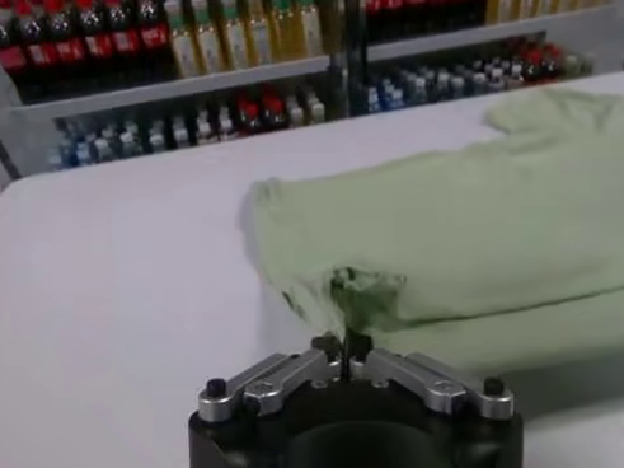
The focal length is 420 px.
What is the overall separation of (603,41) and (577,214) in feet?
4.943

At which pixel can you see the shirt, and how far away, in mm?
[506, 216], 383 mm

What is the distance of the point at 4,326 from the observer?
1.132ft

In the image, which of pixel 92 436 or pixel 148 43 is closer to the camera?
pixel 92 436

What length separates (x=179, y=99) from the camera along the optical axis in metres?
1.424

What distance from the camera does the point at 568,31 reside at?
1.565m

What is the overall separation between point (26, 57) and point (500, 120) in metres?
1.149

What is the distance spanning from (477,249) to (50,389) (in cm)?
34.0

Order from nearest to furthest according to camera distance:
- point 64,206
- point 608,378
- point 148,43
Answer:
point 608,378 < point 64,206 < point 148,43

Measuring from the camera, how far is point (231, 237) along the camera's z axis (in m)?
0.413

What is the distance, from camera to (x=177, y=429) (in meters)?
0.253

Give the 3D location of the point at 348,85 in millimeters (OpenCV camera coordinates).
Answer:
(107, -428, 1209)

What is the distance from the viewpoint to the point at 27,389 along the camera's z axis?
0.290 m

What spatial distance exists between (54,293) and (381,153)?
0.387 meters

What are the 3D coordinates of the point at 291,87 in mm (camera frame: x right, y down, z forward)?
(-72, -525, 1501)

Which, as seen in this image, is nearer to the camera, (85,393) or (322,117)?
(85,393)

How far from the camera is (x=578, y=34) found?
60.58 inches

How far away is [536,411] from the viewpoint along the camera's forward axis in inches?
9.50
